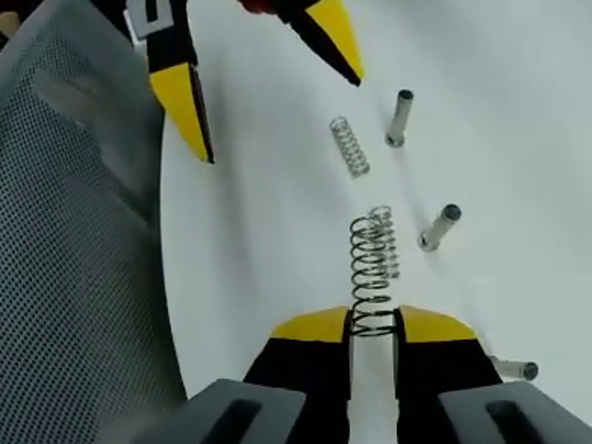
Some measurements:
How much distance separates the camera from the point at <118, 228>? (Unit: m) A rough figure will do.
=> 0.26 metres
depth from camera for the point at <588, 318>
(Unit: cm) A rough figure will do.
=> 17 centimetres
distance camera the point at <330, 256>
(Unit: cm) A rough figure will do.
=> 23 centimetres
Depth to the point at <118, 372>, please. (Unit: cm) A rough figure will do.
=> 20 centimetres
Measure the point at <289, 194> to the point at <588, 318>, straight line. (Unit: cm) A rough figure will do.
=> 27 centimetres
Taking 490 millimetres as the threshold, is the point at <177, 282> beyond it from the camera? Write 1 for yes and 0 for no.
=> 0
